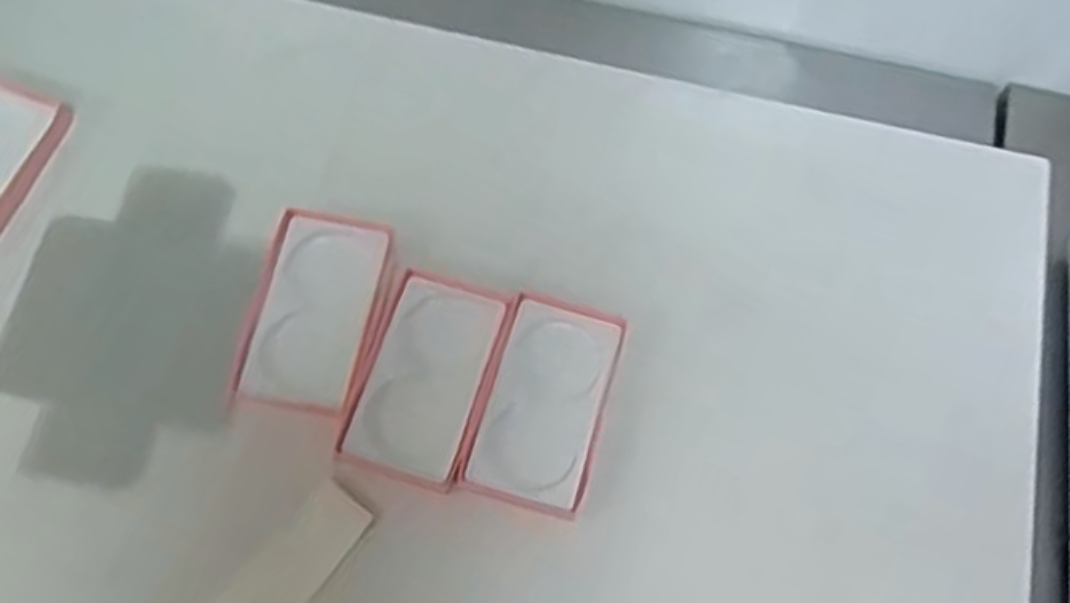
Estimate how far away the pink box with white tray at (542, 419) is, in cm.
66.3
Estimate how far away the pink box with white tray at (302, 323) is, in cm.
68.7
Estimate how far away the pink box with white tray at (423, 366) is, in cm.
66.8
